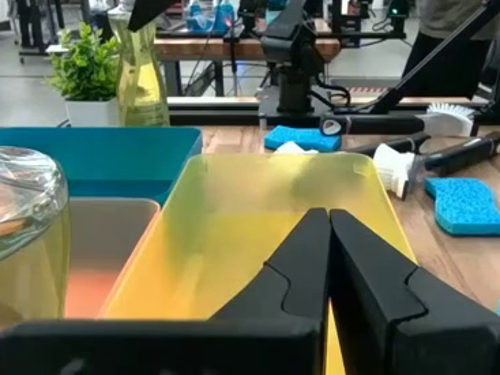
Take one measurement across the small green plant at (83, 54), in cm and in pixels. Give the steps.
Real size ≈ 11.8 cm
Opposite edges: (83, 23), (83, 100)
Size in the image = 100 - 23 = 77 px
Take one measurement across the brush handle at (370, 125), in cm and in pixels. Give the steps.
Real size ≈ 17.8 cm
Opposite edges: (320, 125), (424, 125)
Size in the image = 424 - 320 = 104 px
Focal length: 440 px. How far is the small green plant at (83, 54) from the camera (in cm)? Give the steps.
Distance = focal length · real size / size in the image = 440 · 11.8 / 77 = 67.4 cm
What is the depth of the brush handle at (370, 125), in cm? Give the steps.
Distance = focal length · real size / size in the image = 440 · 17.8 / 104 = 75.3 cm
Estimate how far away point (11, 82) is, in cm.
359.2
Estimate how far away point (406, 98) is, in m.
0.89
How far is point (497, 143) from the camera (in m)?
0.68
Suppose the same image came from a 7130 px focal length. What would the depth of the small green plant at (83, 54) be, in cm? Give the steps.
Distance = focal length · real size / size in the image = 7130 · 11.8 / 77 = 1092.6 cm
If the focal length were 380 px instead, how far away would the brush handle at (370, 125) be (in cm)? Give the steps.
Distance = focal length · real size / size in the image = 380 · 17.8 / 104 = 65.0 cm
